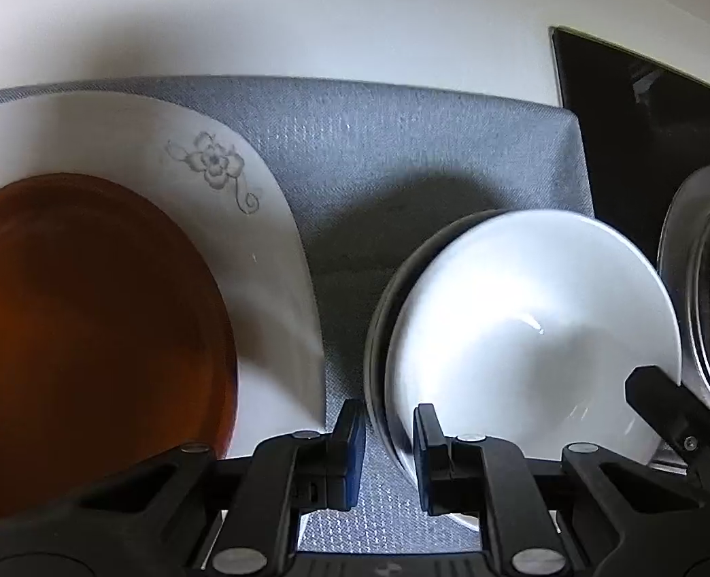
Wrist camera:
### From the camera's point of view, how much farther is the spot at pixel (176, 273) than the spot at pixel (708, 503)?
Around 117 millimetres.

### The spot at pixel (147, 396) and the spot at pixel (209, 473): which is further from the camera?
The spot at pixel (147, 396).

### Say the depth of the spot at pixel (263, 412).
Around 177 millimetres.

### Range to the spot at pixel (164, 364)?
Around 181 millimetres.

